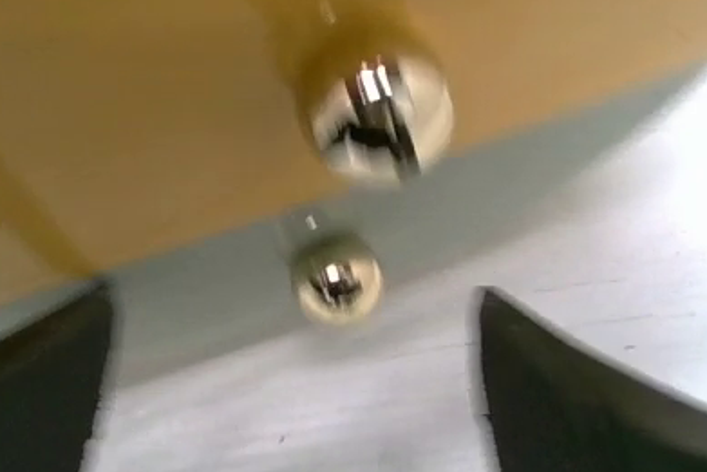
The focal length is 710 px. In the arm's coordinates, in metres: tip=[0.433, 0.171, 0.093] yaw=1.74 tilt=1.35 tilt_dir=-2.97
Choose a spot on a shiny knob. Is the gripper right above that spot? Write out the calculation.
Shiny knob: at (373, 107)
Going straight down, the gripper lands at: (301, 391)
Offset right in the picture ≈ 0.014 m
Offset up in the picture ≈ 0.007 m
Picture right, in the arm's axes = (cos(yaw), sin(yaw)) = (cos(1.74), sin(1.74)) = (-0.168, 0.986)
Picture up, in the arm's axes = (-sin(yaw), cos(yaw)) = (-0.986, -0.168)
Move = offset right × picture right + offset up × picture up = 0.014 × (-0.168, 0.986) + 0.007 × (-0.986, -0.168) = (-0.009, 0.013) m
Target = tip + move = (0.433, 0.171) + (-0.009, 0.013) = (0.424, 0.184) m
Distance to move = √((-0.009)² + 0.013²) = 0.016 m
Lined up (within 0.02 m)? 0.016 < 0.02, so yes
